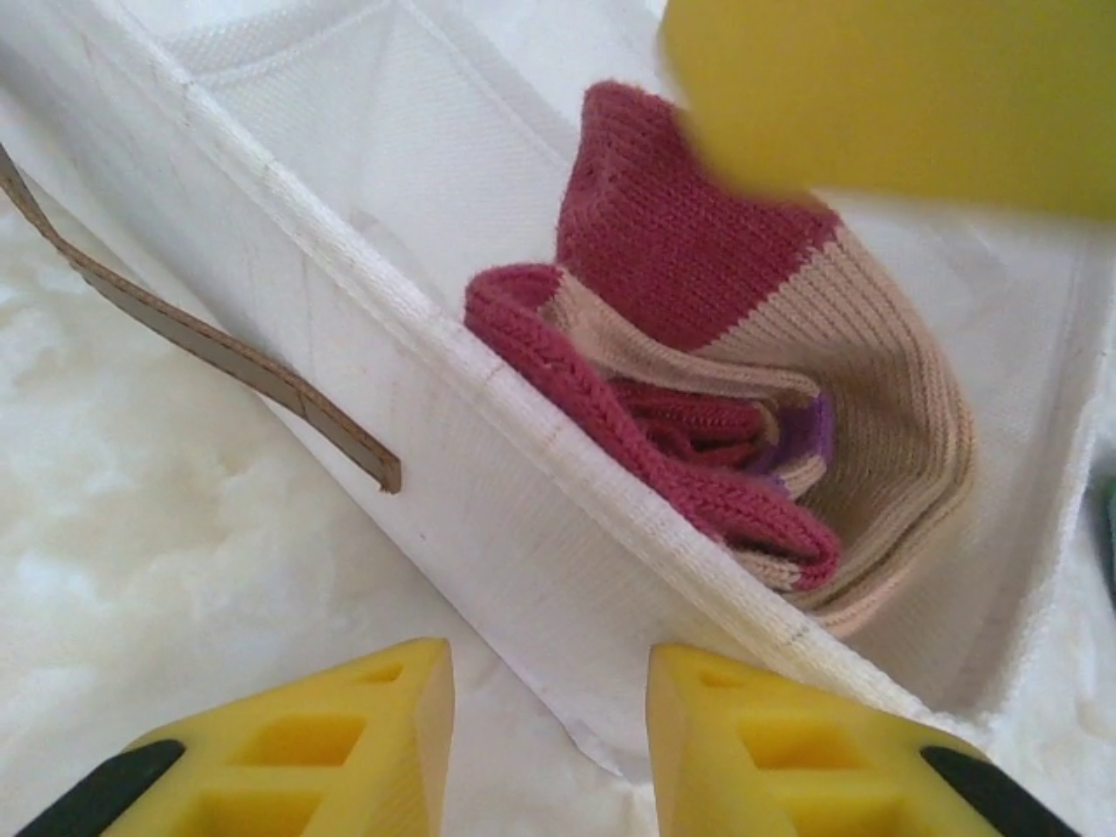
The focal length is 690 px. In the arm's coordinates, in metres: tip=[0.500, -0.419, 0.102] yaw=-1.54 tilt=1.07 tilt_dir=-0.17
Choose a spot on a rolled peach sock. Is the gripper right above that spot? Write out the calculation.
Rolled peach sock: at (750, 384)
Spot straight below the gripper: (436, 752)
Offset right in the image ≈ 0.026 m
Offset up in the image ≈ 0.043 m
Image right, in the arm's axes = (cos(yaw), sin(yaw)) = (cos(-1.54), sin(-1.54)) = (0.031, -1.000)
Image up, in the arm's axes = (-sin(yaw), cos(yaw)) = (1.000, 0.031)
Move = offset right * image right + offset up * image up = 0.026 * (0.031, -1.000) + 0.043 * (1.000, 0.031) = (0.044, -0.025) m
New position = tip + move = (0.500, -0.419) + (0.044, -0.025) = (0.544, -0.444) m
Distance to move = sqrt(0.044^2 + (-0.025)^2) = 0.051 m
Lined up (within 0.02 m)? 0.051 >= 0.02, so no
